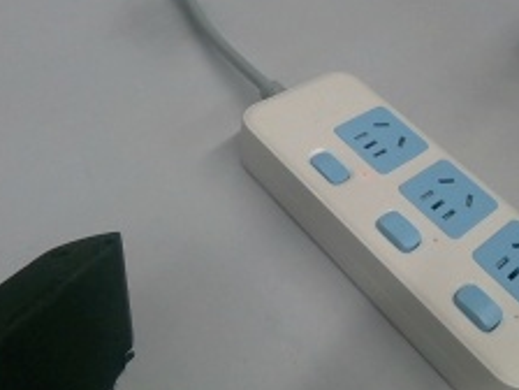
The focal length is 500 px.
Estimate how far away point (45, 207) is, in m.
0.217
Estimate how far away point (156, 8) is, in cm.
31.6
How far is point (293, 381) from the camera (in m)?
0.190
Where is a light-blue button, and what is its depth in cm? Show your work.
Pixel: (471, 300)
Endpoints: (459, 289), (497, 326)
Apparent span = sqrt((497 - 459)^2 + (326 - 289)^2) = 53 px
Physical span ≈ 1.9 cm
Depth = focal length * physical span / apparent span = 500 * 1.9 / 53 = 17.9 cm
